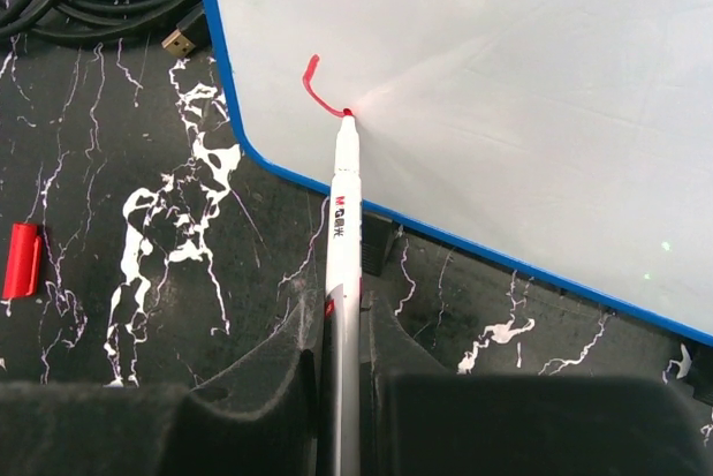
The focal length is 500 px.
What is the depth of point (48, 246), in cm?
27.5
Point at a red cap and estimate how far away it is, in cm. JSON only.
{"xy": [27, 240], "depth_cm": 26.9}
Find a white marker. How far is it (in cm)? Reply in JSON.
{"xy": [341, 324], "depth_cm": 11.5}
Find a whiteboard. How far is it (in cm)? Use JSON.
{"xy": [606, 105], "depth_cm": 13.7}
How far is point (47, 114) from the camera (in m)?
0.28
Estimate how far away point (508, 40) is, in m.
0.13
